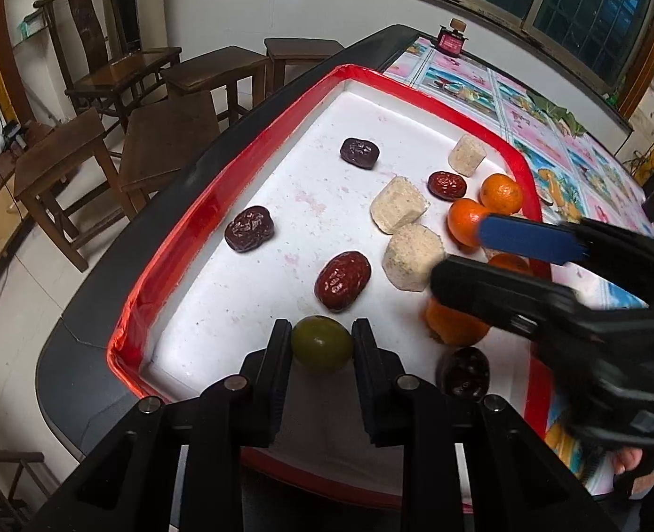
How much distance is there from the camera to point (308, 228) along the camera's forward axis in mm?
163

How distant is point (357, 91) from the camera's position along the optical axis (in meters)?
0.250

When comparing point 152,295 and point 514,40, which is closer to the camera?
point 152,295

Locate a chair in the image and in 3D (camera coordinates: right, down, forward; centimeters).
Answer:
(115, 67), at (-96.8, -89.4, 81.3)

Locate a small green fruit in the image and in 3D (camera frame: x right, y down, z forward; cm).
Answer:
(322, 343), at (-0.2, 3.0, 11.0)

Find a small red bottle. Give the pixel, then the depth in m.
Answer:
(453, 41), 0.433 m

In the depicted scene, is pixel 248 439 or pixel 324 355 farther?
pixel 324 355

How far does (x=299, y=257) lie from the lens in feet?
0.502

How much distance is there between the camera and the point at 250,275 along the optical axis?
0.469 ft

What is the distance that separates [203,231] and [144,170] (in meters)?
0.569

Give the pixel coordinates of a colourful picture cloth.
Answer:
(571,156)

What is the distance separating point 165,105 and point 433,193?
2.735 ft

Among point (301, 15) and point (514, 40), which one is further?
point (301, 15)

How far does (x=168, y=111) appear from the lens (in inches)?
25.54

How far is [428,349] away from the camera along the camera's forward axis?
140mm

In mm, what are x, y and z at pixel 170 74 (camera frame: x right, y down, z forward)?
(-585, -711, 792)

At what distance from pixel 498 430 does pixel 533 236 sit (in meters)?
0.095

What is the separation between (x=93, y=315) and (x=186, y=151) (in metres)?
0.575

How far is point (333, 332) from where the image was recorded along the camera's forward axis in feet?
0.371

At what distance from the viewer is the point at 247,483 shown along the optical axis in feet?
0.323

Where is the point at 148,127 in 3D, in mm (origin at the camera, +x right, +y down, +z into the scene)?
(-479, -365, 605)
